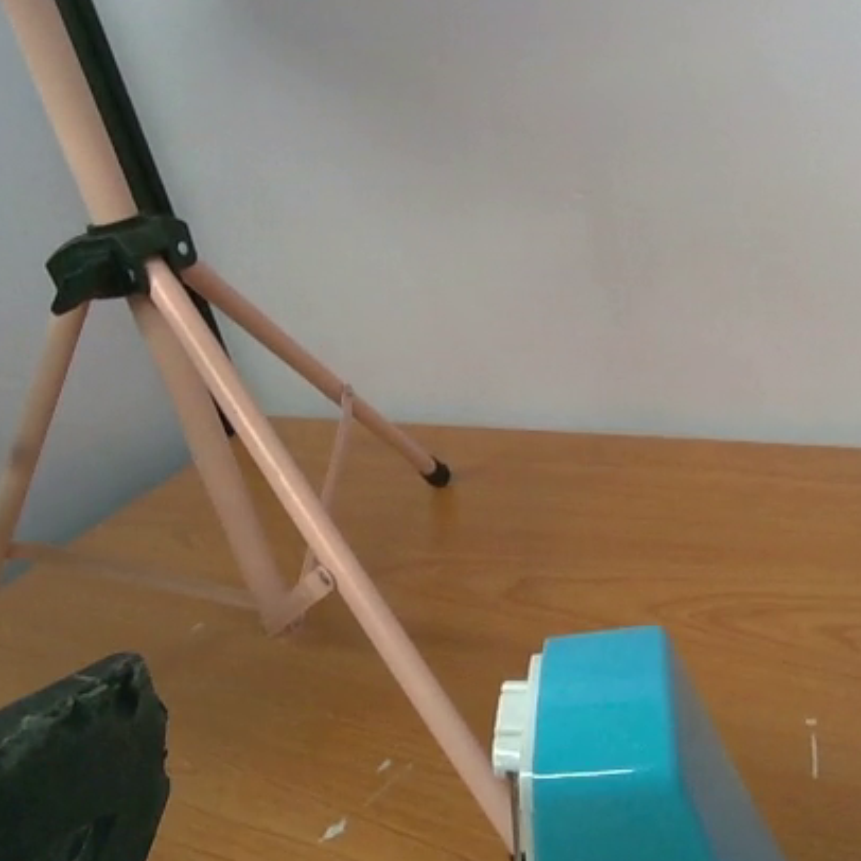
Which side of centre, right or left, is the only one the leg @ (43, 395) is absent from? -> right
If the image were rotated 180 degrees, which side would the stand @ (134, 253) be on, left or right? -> right
